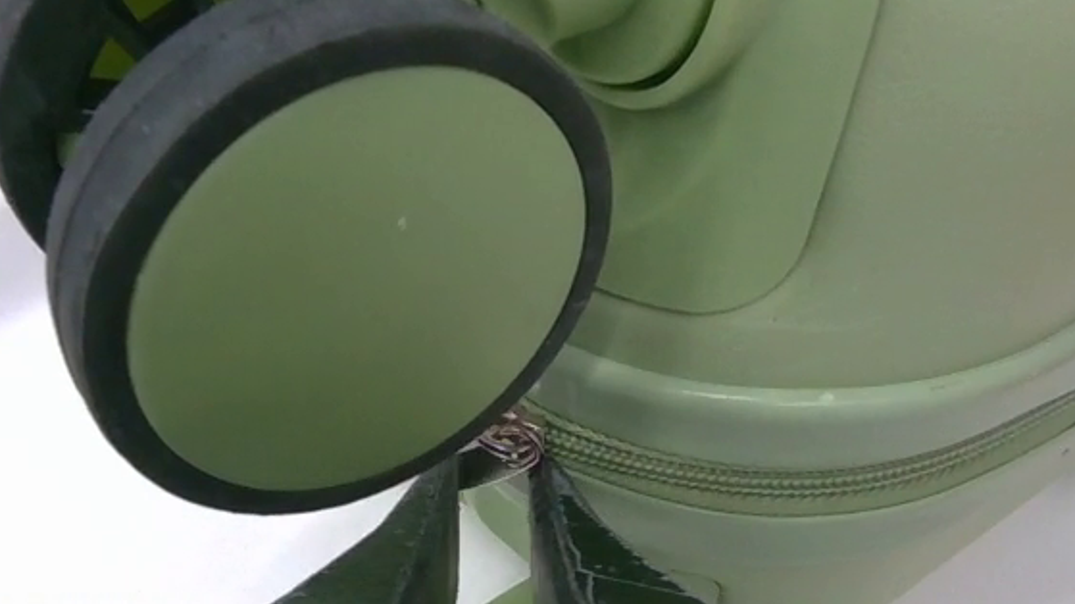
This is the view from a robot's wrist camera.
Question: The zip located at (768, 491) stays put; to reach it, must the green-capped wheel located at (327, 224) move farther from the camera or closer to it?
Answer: farther

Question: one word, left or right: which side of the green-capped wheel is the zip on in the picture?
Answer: right

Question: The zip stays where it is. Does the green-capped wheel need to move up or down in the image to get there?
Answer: down

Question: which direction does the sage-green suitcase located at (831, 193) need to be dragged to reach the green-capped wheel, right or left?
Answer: left

